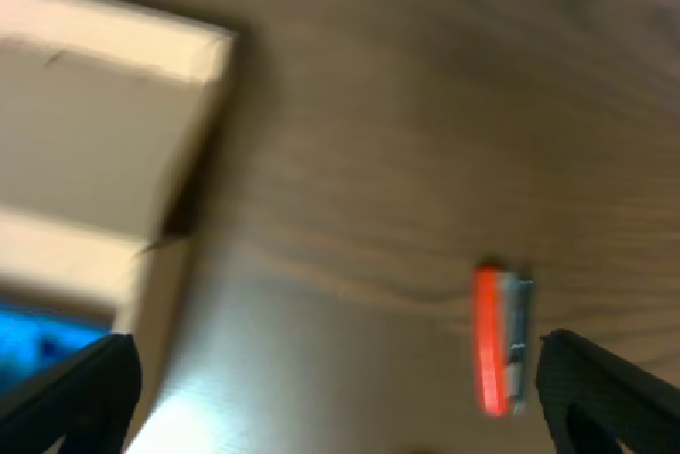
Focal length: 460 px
For the TCP to aim directly at the box at column 57, row 85, the required in-plane correction is 18.0 cm to the left and 1.5 cm up.
Only counting the approach direction, the box at column 57, row 85 is forward of the fingertip plane by 22.4 cm.
